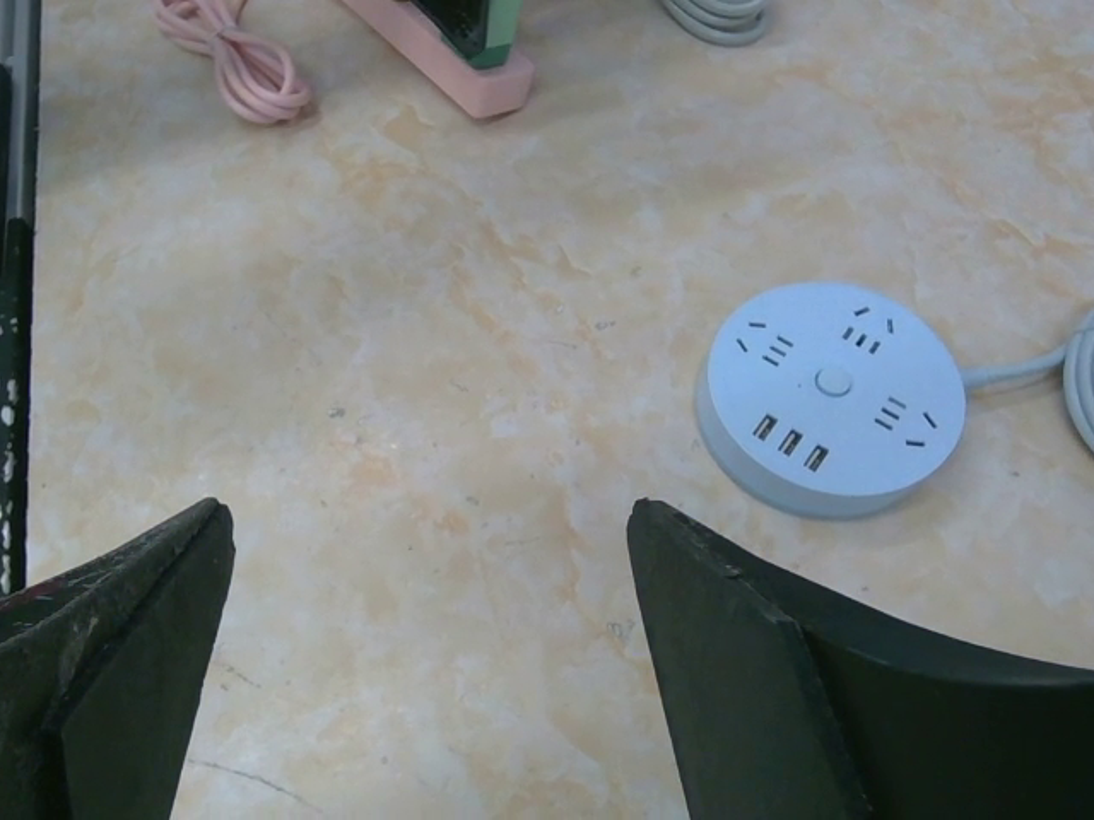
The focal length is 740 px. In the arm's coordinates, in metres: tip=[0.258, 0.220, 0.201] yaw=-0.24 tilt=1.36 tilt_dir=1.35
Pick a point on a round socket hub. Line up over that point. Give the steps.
Round socket hub: pixel (833, 402)
Spot straight below the gripper: (478, 672)
Gap right in the picture ≈ 0.157 m
Gap up in the picture ≈ 0.104 m
Picture right, in the arm's axes = (cos(yaw), sin(yaw)) = (cos(-0.24), sin(-0.24)) = (0.971, -0.238)
Picture up, in the arm's axes = (-sin(yaw), cos(yaw)) = (0.238, 0.971)
Move = gap right * picture right + gap up * picture up = 0.157 * (0.971, -0.238) + 0.104 * (0.238, 0.971) = (0.177, 0.064) m
New position = tip + move = (0.258, 0.220) + (0.177, 0.064) = (0.435, 0.284) m
Distance to move = sqrt(0.177^2 + 0.064^2) = 0.188 m
Lined up before moving (within 0.02 m)? 0.188 >= 0.02, so no
